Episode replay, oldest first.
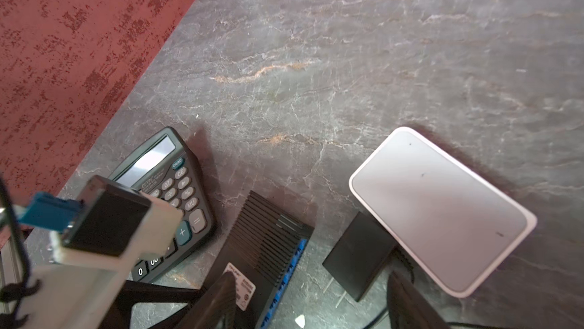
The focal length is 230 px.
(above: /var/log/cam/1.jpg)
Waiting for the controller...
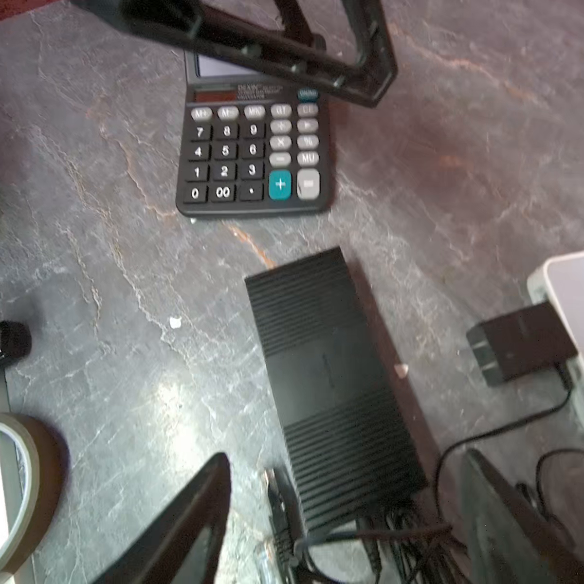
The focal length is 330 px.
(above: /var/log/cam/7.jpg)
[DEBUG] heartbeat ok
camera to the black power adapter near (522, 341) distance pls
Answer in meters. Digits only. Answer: 0.194
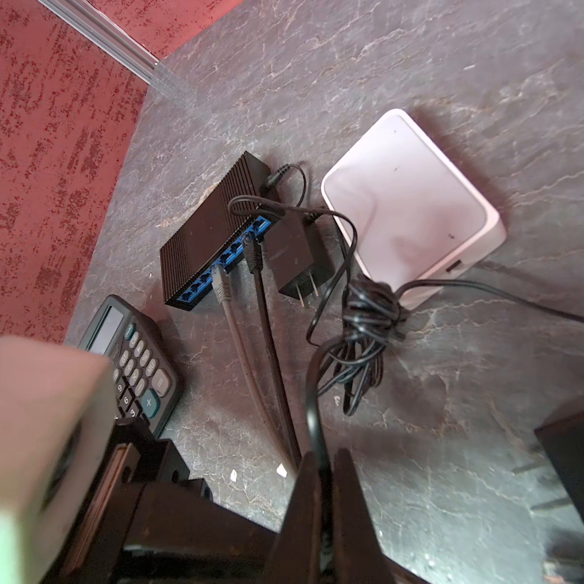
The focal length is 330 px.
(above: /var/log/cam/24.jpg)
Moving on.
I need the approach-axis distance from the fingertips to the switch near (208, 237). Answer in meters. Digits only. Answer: 0.221
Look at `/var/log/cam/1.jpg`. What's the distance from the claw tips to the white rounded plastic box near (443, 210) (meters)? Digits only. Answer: 0.117
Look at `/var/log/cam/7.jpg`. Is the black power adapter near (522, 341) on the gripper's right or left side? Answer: right
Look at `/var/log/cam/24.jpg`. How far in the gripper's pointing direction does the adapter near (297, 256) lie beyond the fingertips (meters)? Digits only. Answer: 0.146
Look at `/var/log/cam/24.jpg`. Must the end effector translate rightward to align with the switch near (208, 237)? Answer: No
